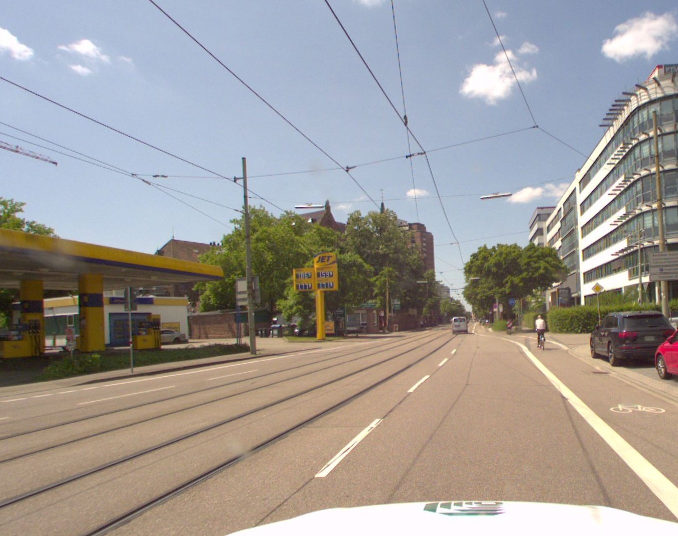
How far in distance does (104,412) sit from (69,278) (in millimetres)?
27798

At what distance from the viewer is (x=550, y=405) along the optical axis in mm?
7865

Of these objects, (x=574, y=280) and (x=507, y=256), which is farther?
(x=574, y=280)

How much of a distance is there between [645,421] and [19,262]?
93.2 ft

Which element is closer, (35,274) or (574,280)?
(35,274)

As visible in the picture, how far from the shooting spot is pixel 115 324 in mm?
56129

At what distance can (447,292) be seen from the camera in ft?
245

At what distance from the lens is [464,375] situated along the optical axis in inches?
500

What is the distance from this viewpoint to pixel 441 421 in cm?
709

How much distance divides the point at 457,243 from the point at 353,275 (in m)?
32.1

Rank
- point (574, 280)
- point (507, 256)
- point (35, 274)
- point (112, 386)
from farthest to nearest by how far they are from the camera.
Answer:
point (574, 280) → point (507, 256) → point (35, 274) → point (112, 386)

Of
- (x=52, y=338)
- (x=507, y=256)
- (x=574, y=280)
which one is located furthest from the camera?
(x=574, y=280)

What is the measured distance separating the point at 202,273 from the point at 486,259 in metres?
27.0

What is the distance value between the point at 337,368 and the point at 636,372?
952 centimetres

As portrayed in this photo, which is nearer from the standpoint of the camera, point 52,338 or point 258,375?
point 258,375

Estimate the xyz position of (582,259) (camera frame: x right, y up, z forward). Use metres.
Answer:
(33.33, 1.42, 61.45)

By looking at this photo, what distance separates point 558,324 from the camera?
120 feet

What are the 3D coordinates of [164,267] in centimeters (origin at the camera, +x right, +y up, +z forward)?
(-920, -16, 3063)

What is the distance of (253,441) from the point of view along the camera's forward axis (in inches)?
266

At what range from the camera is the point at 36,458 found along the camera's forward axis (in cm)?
682

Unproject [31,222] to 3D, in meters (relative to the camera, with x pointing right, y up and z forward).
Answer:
(-33.75, 4.65, 67.10)

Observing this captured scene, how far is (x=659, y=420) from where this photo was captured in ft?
20.1

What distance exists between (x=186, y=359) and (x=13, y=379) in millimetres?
7279
